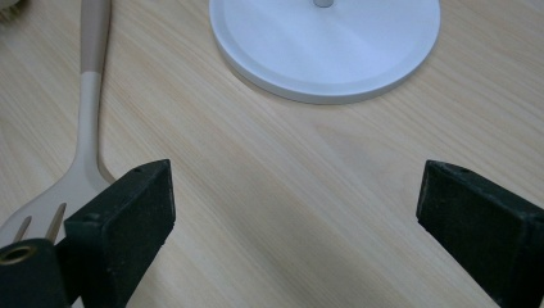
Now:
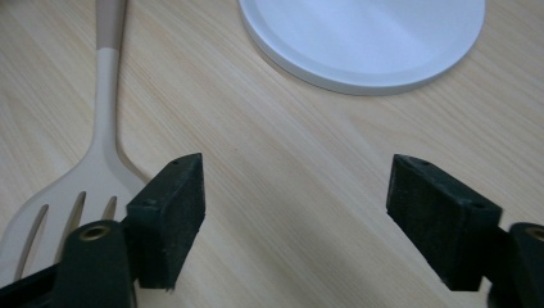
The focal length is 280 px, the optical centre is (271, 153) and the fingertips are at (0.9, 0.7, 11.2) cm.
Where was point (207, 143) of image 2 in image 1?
[181, 154]
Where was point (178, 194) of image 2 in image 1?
[130, 206]
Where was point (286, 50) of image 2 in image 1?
[254, 66]
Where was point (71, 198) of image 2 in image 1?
[52, 209]
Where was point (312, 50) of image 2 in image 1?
[278, 64]
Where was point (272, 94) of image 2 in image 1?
[242, 106]
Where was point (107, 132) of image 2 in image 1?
[88, 148]
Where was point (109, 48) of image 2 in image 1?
[92, 71]
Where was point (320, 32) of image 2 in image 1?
[285, 47]
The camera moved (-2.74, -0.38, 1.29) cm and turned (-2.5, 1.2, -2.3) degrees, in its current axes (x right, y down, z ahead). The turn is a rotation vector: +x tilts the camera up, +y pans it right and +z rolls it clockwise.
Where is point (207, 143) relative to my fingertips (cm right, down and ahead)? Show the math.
Same point in image 1: (181, 154)
Lens distortion: small
Without the rotation = (181, 154) rotated by (2.5, -1.2, 2.3) degrees = (175, 138)
Shift in x = 175 - 207 = -32 px
Pixels from centre = 175 - 271 = -96 px
Depth = (focal length * move right - pixels from centre * move ahead) / shift = (280 * (-2.74) - (-96) * 1.29) / (-32) = (-767.2 - (-123.84)) / (-32) = -643.36 / (-32) = 20.1 cm
Right of the camera = (x - centre x) * depth / focal length = (207 - 271) * 20.1 / 280 = -4.6 cm
Down from the camera = (y - centre y) * depth / focal length = (143 - 153) * 20.1 / 280 = -0.7 cm
From the fingertips = (right, down, depth) - fingertips = (-4.6, -0.7, 20.1) - (0.9, 0.7, 11.2) = (-5.5, -1.4, 8.9) cm
Between the fingers? no
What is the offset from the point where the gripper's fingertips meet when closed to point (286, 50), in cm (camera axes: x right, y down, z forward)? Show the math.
Same point in image 1: (254, 66)
Lens distortion: small
Without the rotation = (254, 66) rotated by (2.5, -1.2, 2.3) degrees = (252, 52)
Shift in x = 252 - 286 = -34 px
Pixels from centre = 252 - 271 = -19 px
Depth = (focal length * move right - pixels from centre * move ahead) / shift = (280 * (-2.74) - (-19) * 1.29) / (-34) = (-767.2 - (-24.51)) / (-34) = -742.69 / (-34) = 21.8 cm
Right of the camera = (x - centre x) * depth / focal length = (286 - 271) * 21.8 / 280 = 1.2 cm
Down from the camera = (y - centre y) * depth / focal length = (50 - 153) * 21.8 / 280 = -8.0 cm
From the fingertips = (right, down, depth) - fingertips = (1.2, -8.0, 21.8) - (0.9, 0.7, 11.2) = (0.3, -8.7, 10.6) cm
Between the fingers? no
